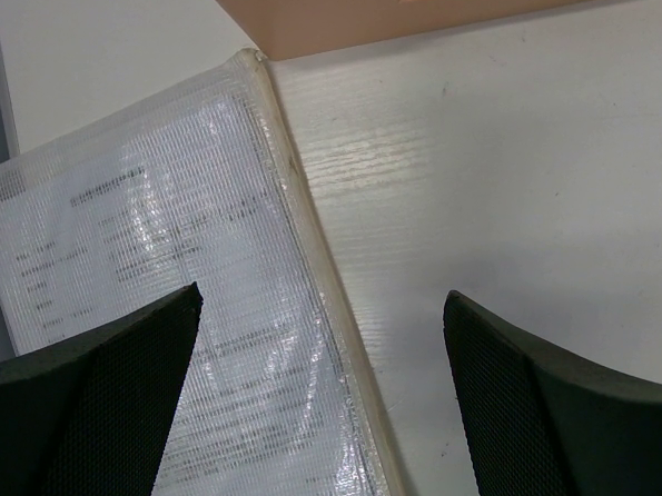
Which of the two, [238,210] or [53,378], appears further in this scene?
[238,210]

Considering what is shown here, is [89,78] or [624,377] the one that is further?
[89,78]

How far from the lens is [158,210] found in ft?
0.929

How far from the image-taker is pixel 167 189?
281 millimetres

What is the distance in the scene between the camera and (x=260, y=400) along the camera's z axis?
277mm

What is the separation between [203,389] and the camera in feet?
0.932

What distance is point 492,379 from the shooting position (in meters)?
0.100

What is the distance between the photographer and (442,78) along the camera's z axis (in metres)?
0.250

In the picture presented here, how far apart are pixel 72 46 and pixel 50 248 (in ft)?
0.452

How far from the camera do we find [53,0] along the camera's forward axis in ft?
0.953

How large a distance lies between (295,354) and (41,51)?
26.7 centimetres

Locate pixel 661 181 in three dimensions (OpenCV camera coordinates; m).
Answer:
(0.181, -0.036, 0.234)

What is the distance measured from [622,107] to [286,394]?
256 millimetres

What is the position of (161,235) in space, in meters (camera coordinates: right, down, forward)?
(-0.110, -0.008, 0.284)

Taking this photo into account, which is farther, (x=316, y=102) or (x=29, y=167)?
(x=29, y=167)

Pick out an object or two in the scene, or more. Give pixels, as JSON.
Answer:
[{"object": "clear document pouch", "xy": [149, 286]}]

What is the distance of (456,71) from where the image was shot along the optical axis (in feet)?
0.816

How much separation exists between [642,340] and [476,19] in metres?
0.204
